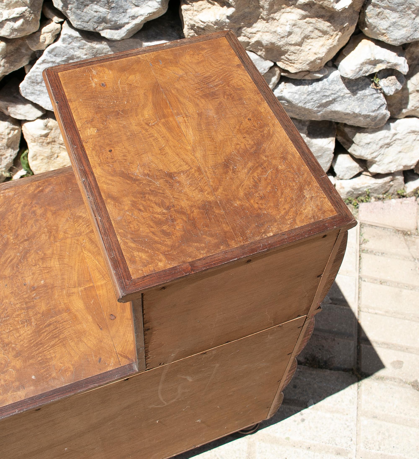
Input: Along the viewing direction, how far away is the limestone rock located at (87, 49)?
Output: 6.0 feet
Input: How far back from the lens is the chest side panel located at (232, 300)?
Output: 4.3 feet
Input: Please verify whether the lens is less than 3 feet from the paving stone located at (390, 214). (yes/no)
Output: No
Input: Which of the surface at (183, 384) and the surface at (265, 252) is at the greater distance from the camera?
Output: The surface at (183, 384)
